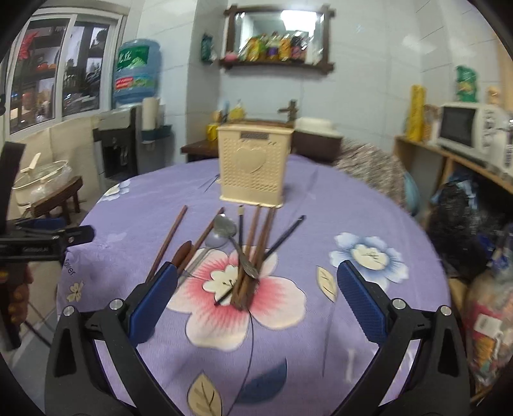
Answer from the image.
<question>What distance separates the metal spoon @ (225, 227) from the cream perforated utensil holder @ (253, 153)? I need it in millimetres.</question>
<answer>146 mm</answer>
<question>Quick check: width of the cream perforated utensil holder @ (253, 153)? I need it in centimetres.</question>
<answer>13.0 cm</answer>
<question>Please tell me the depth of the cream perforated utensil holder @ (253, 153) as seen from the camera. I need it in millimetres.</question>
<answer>358 mm</answer>
